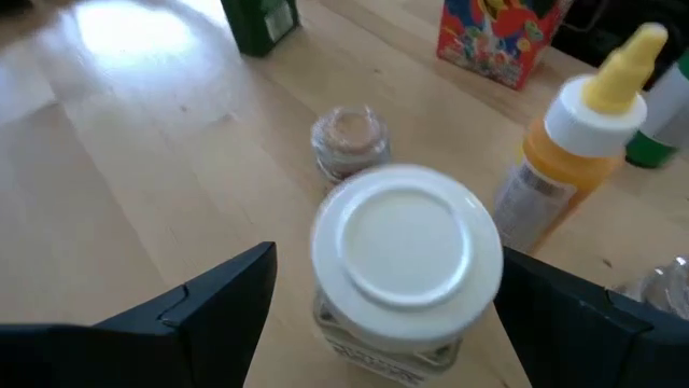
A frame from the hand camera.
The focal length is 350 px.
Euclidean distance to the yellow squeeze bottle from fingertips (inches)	3.2
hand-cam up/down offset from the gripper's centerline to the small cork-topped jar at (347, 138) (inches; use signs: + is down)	-1.0
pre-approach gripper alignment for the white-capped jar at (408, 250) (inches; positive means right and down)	(+0.2, -0.7)
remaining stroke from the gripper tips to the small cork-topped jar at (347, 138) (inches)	2.7
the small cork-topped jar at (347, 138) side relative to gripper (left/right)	left
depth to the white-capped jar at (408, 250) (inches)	3.1
